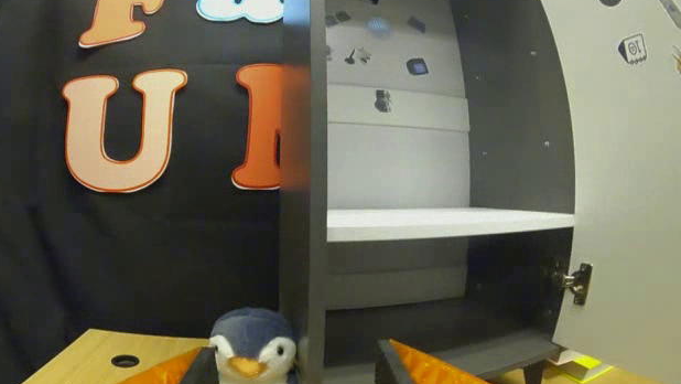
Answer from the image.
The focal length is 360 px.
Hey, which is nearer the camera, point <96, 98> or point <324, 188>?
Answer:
It's point <324, 188>.
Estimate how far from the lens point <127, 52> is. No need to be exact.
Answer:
Close to 26 inches.
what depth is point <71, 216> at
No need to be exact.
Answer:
Estimated at 25 inches.
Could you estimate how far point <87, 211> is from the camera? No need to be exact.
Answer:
Approximately 25 inches.
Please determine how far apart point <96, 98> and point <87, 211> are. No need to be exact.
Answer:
I get 12 inches.
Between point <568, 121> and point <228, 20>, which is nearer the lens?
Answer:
The closer one is point <568, 121>.
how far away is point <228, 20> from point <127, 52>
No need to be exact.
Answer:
~10 inches
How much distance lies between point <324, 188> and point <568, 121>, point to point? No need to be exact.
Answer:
Best guess: 14 inches.
